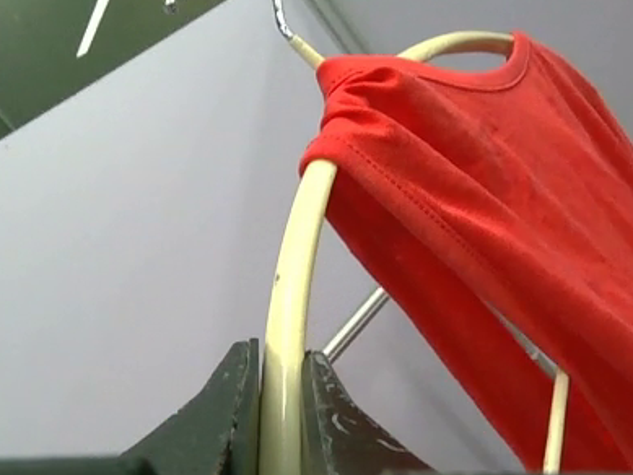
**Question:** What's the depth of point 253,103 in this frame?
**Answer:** 0.916 metres.

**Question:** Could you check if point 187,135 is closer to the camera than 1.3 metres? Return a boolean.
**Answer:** True

